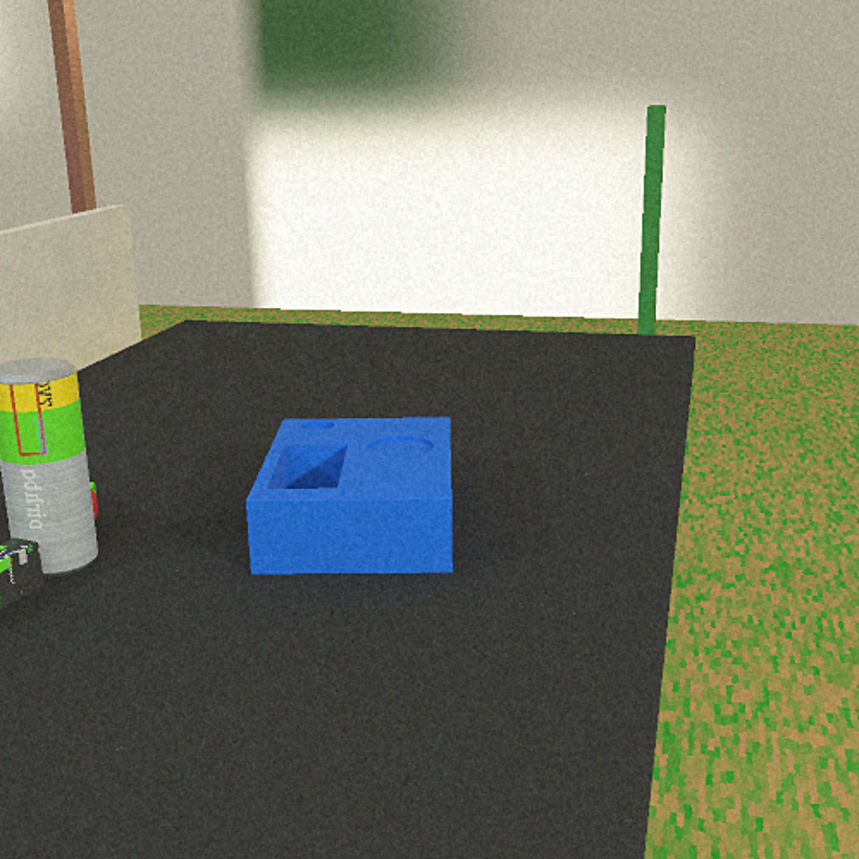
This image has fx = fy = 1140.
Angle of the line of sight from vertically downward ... 73°
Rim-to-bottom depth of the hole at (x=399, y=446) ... 0.004 m
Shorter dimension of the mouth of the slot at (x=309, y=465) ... 0.046 m
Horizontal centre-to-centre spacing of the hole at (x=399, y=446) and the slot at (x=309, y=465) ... 0.071 m
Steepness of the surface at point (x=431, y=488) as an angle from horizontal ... 0°
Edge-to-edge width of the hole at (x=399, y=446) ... 0.049 m
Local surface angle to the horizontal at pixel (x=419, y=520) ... 90°
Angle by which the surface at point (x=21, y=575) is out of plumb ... 0°
